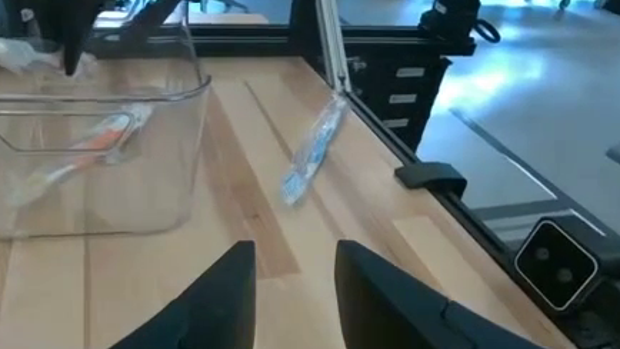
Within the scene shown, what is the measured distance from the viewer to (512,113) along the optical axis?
8.938 feet

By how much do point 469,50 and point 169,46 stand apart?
0.44m

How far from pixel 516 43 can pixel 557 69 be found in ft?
1.68

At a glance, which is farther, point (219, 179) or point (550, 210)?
point (550, 210)

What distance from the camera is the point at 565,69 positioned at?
354.7 cm

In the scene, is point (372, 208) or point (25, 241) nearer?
point (25, 241)

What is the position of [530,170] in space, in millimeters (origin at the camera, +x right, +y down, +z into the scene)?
(988, -17, 2201)

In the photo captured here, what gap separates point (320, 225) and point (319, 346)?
0.10 m

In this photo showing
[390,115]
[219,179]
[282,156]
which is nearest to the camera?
[219,179]

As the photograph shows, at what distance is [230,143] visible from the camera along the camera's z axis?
416 millimetres

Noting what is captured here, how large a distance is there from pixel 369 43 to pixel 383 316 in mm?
610

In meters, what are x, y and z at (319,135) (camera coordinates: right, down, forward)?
(0.007, -0.036, 0.431)

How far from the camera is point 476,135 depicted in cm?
242.2

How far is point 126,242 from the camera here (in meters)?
0.29

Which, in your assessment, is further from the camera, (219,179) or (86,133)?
(219,179)

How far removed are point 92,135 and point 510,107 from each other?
9.363ft

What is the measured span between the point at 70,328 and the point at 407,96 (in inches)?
22.95

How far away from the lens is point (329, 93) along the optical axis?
53.8 centimetres

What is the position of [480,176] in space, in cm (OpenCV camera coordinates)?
(73.1, 0.9, 209.0)

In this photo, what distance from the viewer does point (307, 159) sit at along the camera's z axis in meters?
0.40

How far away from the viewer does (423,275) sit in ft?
1.04

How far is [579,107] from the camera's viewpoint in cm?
293.6

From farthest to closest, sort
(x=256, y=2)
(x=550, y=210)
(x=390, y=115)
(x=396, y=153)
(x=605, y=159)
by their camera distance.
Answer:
(x=256, y=2), (x=605, y=159), (x=550, y=210), (x=390, y=115), (x=396, y=153)
